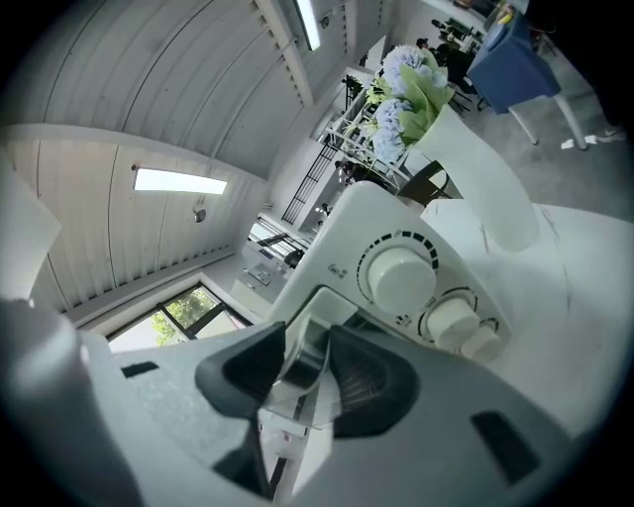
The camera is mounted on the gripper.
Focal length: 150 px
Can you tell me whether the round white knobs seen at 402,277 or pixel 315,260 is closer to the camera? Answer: The round white knobs seen at 402,277.
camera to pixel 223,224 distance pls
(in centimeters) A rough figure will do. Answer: 282cm.
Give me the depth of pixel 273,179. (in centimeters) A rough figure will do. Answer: 305cm.
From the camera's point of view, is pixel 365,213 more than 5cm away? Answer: Yep.
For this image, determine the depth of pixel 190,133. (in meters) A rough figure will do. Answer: 1.14m.
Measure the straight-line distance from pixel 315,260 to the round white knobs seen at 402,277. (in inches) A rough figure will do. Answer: 2in.
